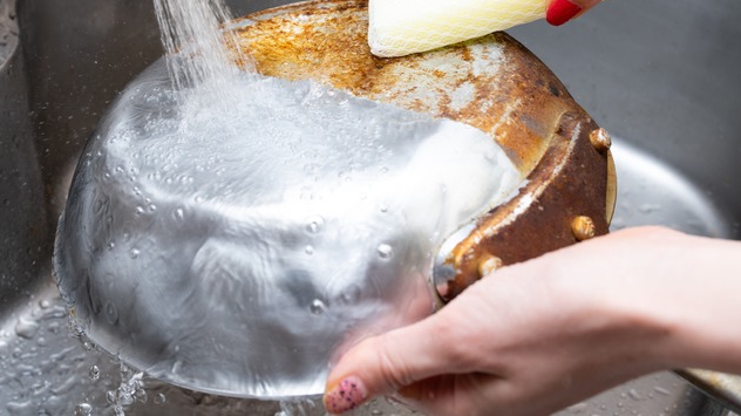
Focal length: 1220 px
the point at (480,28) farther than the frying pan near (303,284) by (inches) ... 3.3
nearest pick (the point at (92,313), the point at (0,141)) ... point at (92,313)
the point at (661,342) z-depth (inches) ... 18.5
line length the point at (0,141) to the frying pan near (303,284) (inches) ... 12.5
